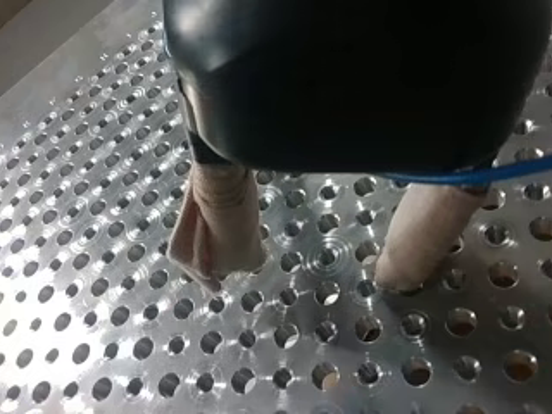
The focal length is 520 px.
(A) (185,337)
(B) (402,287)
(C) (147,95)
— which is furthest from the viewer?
(C) (147,95)

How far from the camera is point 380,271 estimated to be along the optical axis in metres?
0.163

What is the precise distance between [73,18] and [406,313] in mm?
2081

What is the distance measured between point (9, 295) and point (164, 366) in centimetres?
9.7

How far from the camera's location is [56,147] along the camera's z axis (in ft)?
0.954

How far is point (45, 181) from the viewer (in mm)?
277

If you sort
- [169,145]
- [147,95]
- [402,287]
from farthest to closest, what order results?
[147,95] > [169,145] > [402,287]

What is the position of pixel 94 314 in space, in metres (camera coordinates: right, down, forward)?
(-0.073, 0.044, 0.214)

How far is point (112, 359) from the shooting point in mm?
198

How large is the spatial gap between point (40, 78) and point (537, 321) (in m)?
0.316

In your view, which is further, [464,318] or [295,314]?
[295,314]

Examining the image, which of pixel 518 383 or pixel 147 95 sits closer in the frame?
pixel 518 383

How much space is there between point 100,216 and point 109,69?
109mm

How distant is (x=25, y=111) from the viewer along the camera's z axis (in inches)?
12.82

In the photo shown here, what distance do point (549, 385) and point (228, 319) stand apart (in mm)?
104

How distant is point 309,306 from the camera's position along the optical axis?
17.8cm

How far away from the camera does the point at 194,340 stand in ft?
0.619

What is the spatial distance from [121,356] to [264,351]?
0.058 metres

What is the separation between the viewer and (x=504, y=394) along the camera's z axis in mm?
139

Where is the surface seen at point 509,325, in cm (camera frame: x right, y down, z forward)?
(6.8, 3.4, 14.8)

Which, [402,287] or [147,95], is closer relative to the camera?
[402,287]

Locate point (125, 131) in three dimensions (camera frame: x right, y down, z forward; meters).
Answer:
(-0.077, -0.038, 0.275)

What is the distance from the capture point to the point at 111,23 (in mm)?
344
